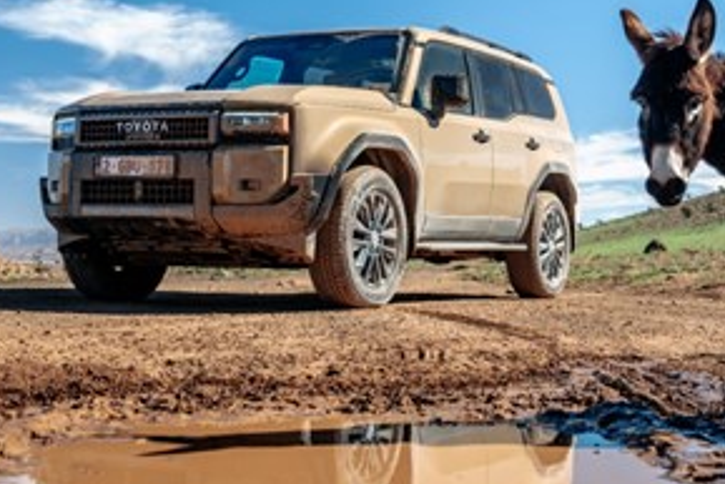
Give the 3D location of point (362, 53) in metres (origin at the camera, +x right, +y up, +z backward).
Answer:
(0.01, 1.56, -9.58)

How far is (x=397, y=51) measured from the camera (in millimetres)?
9473

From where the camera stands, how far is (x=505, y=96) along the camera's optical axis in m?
10.8

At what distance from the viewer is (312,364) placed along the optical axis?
20.4ft

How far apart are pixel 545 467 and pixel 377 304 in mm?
5103

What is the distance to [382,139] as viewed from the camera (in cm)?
877

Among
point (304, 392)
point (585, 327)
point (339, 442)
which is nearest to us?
point (339, 442)

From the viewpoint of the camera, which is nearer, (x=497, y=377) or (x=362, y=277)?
(x=497, y=377)

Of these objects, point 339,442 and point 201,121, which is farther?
point 201,121

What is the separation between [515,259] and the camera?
11.2 meters

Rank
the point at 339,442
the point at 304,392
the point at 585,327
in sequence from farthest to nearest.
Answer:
the point at 585,327 → the point at 304,392 → the point at 339,442

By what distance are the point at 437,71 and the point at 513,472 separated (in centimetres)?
630

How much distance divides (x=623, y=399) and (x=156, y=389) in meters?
2.19

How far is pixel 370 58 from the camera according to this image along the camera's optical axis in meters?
9.53

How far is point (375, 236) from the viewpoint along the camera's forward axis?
889 cm

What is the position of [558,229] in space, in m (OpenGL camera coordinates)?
(1.98, 0.13, -11.49)

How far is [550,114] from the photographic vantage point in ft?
38.2

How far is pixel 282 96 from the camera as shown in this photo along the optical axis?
325 inches

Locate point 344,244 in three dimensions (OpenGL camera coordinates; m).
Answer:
(-0.12, -0.02, -8.48)

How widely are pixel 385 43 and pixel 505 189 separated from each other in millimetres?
1848

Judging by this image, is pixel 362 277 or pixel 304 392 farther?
pixel 362 277

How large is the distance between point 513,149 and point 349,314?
10.3 ft

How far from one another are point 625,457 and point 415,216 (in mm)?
5342
